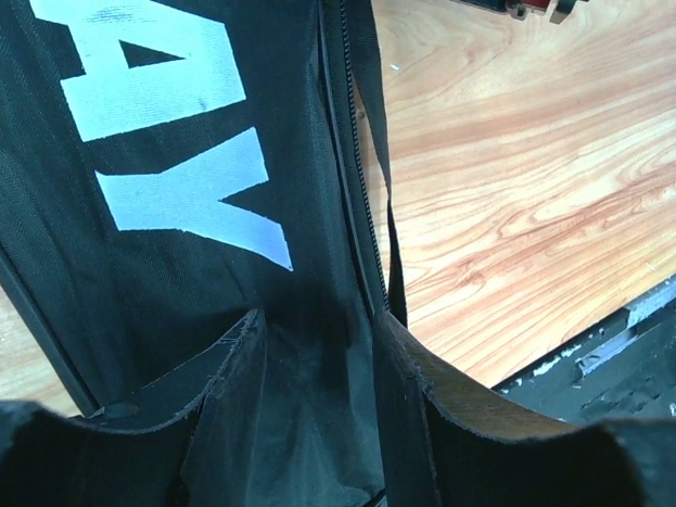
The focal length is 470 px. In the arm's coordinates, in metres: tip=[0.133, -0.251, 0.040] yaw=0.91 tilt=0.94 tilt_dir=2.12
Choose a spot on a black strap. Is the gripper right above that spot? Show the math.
Black strap: pixel (362, 29)
Going straight down, the gripper lands at: (284, 309)
Gap right in the image ≈ 0.031 m
Gap up in the image ≈ 0.109 m
Image right, in the arm's axes = (cos(yaw), sin(yaw)) = (cos(0.91), sin(0.91)) = (0.614, 0.790)
Image up, in the arm's axes = (-sin(yaw), cos(yaw)) = (-0.790, 0.614)
Move = gap right × image right + gap up × image up = 0.031 × (0.614, 0.790) + 0.109 × (-0.790, 0.614) = (-0.067, 0.091) m
New position = tip + move = (0.133, -0.251) + (-0.067, 0.091) = (0.066, -0.160) m
Length of the move = √((-0.067)² + 0.091²) = 0.113 m
Lined up (within 0.02 m)? 0.113 ≥ 0.02, so no
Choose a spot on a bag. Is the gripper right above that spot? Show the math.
Bag: pixel (129, 129)
Going straight down, the gripper lands at: (284, 309)
Gap right in the image ≈ -0.054 m
Gap up in the image ≈ 0.058 m
Image right, in the arm's axes = (cos(yaw), sin(yaw)) = (cos(0.91), sin(0.91)) = (0.614, 0.790)
Image up, in the arm's axes = (-sin(yaw), cos(yaw)) = (-0.790, 0.614)
Move = gap right × image right + gap up × image up = -0.054 × (0.614, 0.790) + 0.058 × (-0.790, 0.614) = (-0.079, -0.007) m
New position = tip + move = (0.133, -0.251) + (-0.079, -0.007) = (0.054, -0.258) m
Length of the move = √((-0.079)² + (-0.007)²) = 0.079 m
Lined up (within 0.02 m)? 0.079 ≥ 0.02, so no
